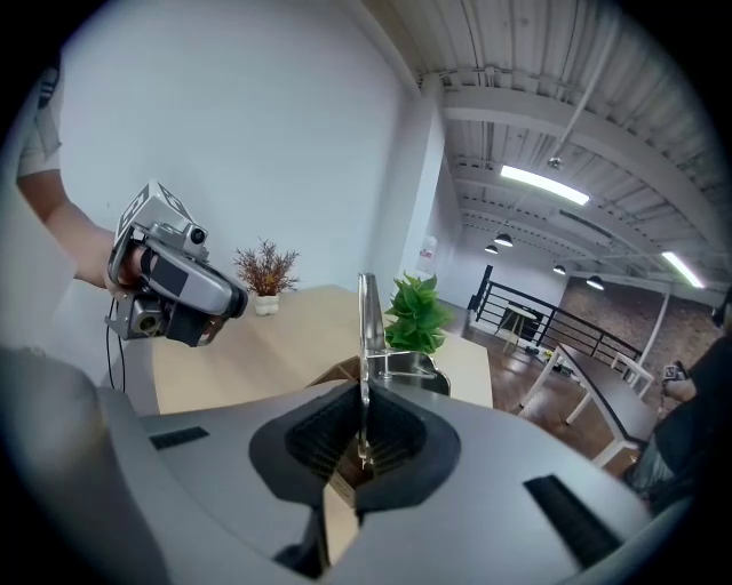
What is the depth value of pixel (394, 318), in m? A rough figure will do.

0.88 m

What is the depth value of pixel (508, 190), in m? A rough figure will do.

2.26 m

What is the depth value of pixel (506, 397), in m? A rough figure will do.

1.36 m

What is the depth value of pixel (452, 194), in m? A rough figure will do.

3.35 m

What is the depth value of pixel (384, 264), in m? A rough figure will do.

1.53 m

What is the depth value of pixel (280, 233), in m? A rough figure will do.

0.76 m

